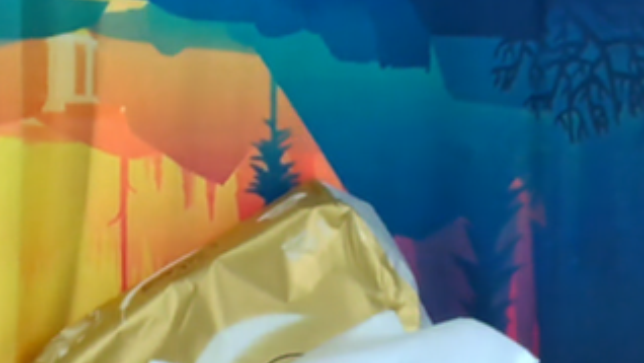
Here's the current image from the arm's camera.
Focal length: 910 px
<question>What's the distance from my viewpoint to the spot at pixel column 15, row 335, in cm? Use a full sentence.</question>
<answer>Along the camera's viewing axis, the spot at pixel column 15, row 335 is 33.5 cm out.</answer>
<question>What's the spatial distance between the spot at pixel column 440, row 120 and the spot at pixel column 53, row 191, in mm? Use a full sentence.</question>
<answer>distance from the spot at pixel column 440, row 120 to the spot at pixel column 53, row 191 is roughly 151 mm</answer>
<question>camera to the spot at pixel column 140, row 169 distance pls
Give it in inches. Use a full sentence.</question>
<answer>The distance between the lens and the spot at pixel column 140, row 169 is 13.6 in.</answer>
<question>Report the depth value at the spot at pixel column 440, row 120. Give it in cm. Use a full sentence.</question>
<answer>Along the camera's viewing axis, the spot at pixel column 440, row 120 is 36.0 cm out.</answer>
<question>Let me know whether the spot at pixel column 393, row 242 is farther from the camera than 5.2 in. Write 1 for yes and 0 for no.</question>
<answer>1</answer>
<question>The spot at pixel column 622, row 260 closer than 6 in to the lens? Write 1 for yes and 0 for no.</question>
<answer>0</answer>
